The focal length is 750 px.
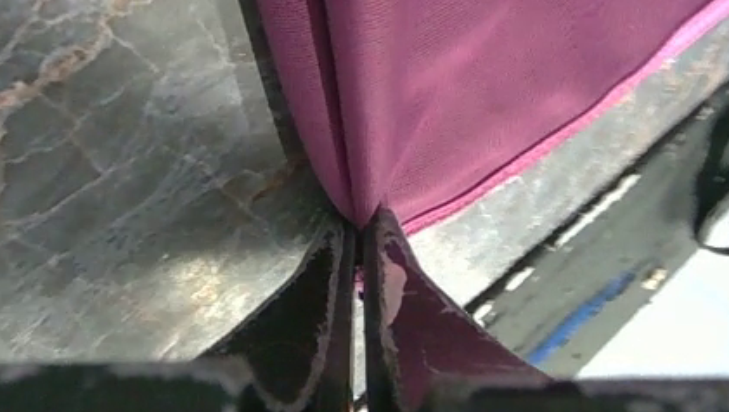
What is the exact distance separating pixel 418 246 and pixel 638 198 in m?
0.126

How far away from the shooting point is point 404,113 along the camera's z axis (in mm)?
140

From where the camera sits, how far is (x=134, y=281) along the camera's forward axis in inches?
4.83

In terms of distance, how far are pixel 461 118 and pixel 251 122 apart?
5.4cm

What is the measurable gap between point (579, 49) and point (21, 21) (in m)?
0.130

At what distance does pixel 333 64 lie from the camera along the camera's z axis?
4.64 inches

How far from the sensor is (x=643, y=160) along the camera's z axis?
0.259 m

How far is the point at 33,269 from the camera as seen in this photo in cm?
10.8

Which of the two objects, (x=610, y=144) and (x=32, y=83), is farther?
(x=610, y=144)

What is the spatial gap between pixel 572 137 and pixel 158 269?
126 millimetres

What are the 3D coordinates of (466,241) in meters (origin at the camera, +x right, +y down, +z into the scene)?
(0.027, 0.009, 0.197)

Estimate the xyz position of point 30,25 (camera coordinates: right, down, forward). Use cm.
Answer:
(-4.0, -2.1, 8.7)

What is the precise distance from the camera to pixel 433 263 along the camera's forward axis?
19.2 centimetres

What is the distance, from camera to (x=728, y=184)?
1.030 ft

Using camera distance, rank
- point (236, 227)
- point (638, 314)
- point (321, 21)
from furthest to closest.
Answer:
point (638, 314)
point (236, 227)
point (321, 21)

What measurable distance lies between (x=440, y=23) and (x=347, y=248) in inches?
1.75

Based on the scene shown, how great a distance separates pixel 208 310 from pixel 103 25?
0.063 meters

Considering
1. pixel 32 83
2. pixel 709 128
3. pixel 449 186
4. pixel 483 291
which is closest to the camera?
pixel 32 83

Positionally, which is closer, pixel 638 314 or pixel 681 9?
pixel 681 9

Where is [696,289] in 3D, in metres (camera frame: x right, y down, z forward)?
(0.184, 0.046, 0.418)

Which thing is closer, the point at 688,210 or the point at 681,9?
the point at 681,9

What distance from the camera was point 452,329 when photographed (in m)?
0.090

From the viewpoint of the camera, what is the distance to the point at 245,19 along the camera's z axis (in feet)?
0.354
